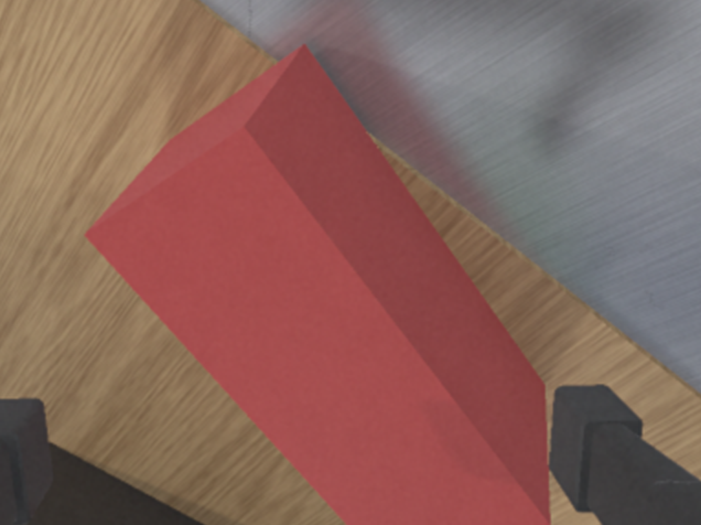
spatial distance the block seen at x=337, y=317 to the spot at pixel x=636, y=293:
95mm
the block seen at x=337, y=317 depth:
171mm
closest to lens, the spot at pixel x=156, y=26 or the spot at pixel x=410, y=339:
the spot at pixel x=410, y=339
